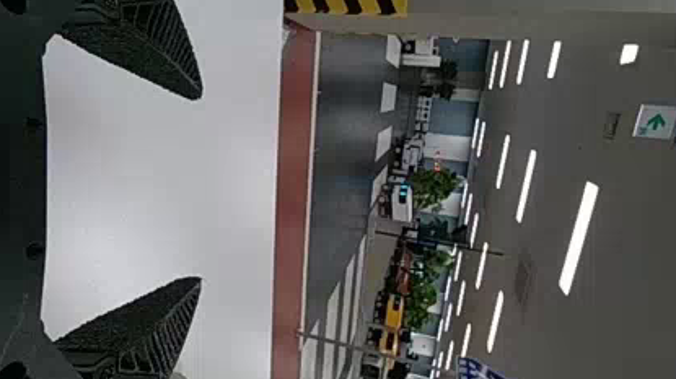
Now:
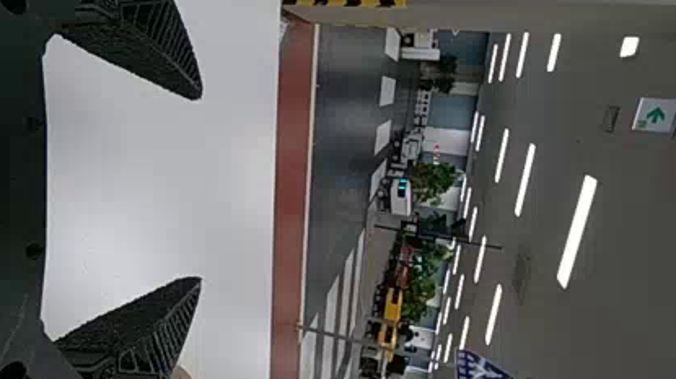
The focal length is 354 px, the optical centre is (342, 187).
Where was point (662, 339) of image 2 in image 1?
[666, 347]
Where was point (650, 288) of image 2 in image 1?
[653, 295]
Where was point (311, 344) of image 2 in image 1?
[312, 350]
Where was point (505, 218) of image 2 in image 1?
[507, 225]
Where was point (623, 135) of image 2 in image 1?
[623, 142]
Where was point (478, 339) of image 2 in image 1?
[479, 346]
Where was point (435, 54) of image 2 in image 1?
[436, 61]
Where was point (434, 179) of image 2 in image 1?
[435, 185]
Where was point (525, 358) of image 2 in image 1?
[527, 366]
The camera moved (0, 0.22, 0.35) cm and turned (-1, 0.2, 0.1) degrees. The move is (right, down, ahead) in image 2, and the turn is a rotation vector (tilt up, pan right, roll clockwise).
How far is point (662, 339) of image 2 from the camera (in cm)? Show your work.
In image 1: (666, 347)
Lens distortion: small
With the camera's turn undone = (666, 347) rotated by (1, -0.2, -0.1) degrees = (662, 339)
Parallax in x = 662 - 662 = 0 px, too small to triangulate
Depth by eye: about 232.7 cm
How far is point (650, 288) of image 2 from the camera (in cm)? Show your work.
In image 1: (653, 295)
Lens distortion: small
With the camera's turn undone = (653, 295) rotated by (1, -0.2, -0.1) degrees = (649, 287)
Parallax in x = 649 - 650 = -1 px, too small to triangulate
Depth by eye: about 250.3 cm
